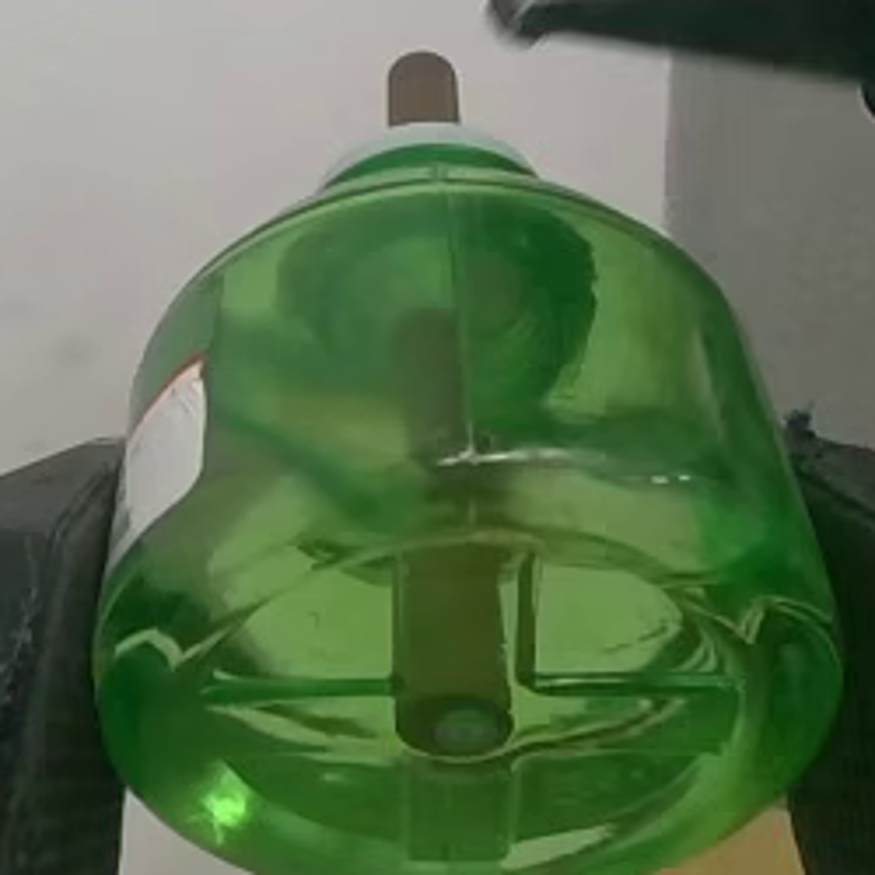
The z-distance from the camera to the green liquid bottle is 7.3cm.
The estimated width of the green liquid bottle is 4.7cm.
